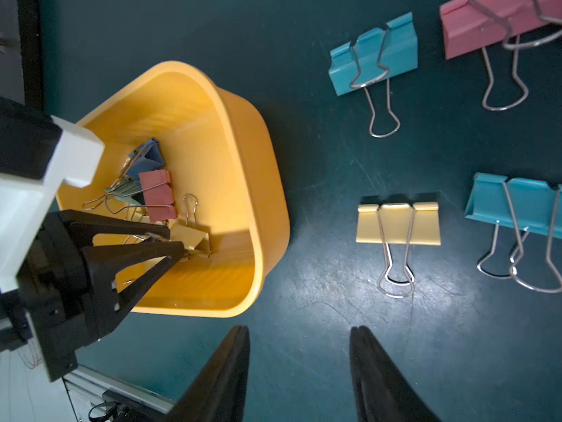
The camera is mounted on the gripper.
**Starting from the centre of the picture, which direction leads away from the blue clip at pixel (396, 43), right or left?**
left

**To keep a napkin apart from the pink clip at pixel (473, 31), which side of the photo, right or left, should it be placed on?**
left

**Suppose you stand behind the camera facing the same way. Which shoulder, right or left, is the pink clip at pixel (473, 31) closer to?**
right

